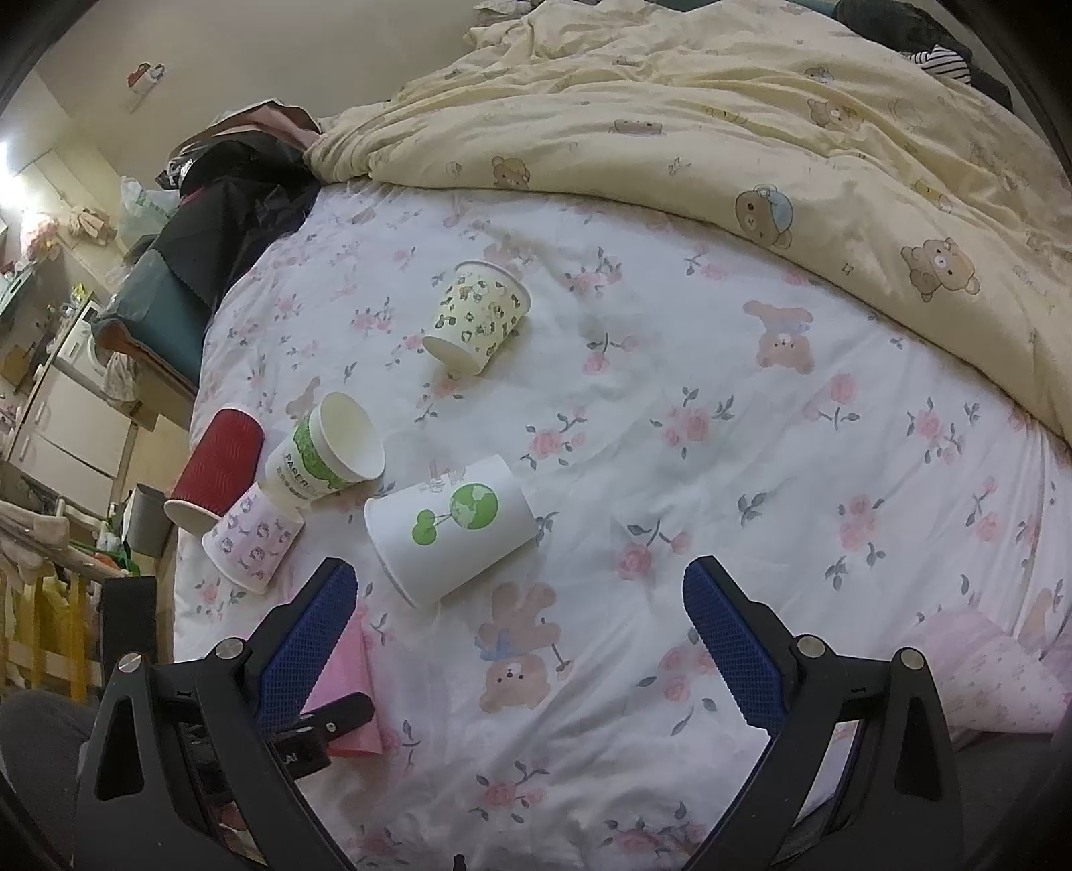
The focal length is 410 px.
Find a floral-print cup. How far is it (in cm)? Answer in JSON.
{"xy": [486, 301], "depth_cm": 29.1}
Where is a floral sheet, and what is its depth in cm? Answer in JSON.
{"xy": [687, 397], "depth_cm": 24.9}
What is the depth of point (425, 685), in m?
0.220
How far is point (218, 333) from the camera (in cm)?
50.8
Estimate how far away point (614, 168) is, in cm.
31.3
